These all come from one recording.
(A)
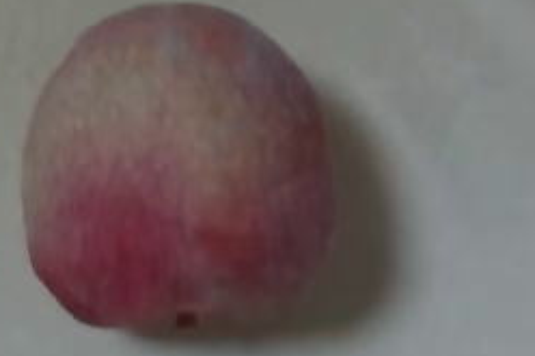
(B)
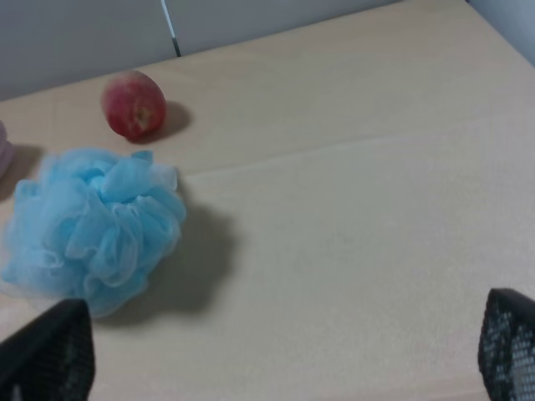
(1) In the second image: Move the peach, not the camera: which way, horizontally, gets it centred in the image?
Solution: Right.
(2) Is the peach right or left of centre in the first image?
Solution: Left.
